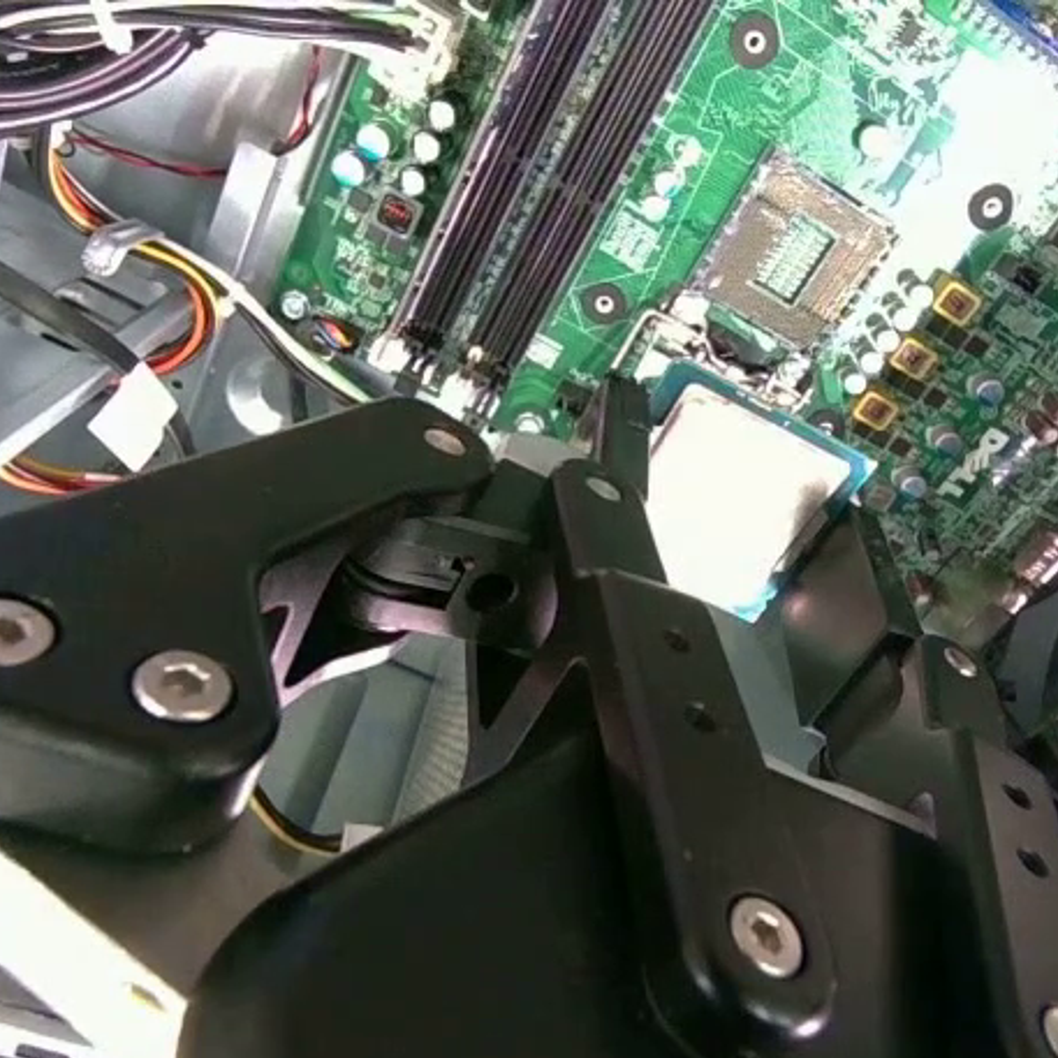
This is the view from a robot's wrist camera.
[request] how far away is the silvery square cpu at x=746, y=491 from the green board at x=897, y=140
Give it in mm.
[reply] 130
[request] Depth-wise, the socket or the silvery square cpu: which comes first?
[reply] silvery square cpu
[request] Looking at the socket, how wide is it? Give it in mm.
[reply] 39
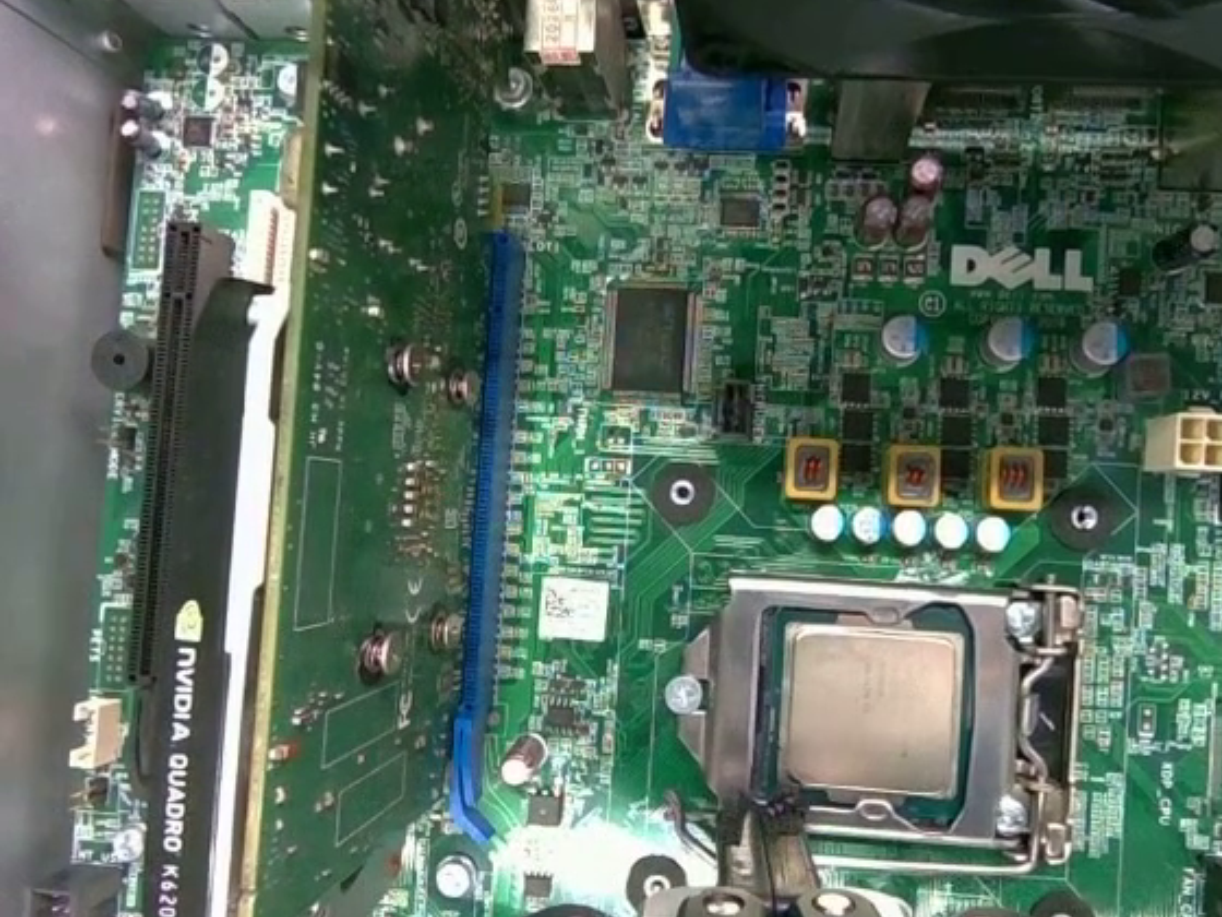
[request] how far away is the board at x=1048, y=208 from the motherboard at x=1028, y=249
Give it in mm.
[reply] 9
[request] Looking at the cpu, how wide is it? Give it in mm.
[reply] 32
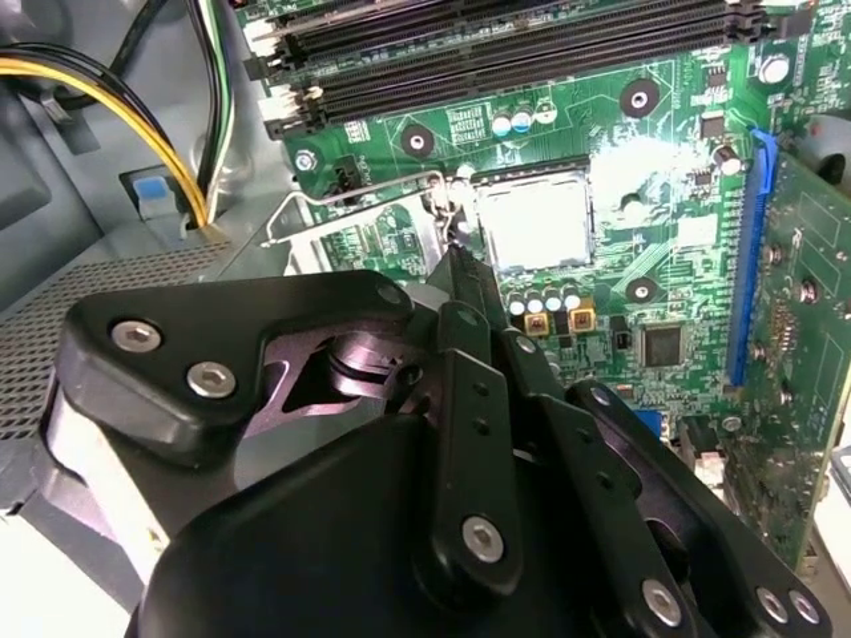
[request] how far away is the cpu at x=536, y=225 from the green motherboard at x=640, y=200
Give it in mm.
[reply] 37
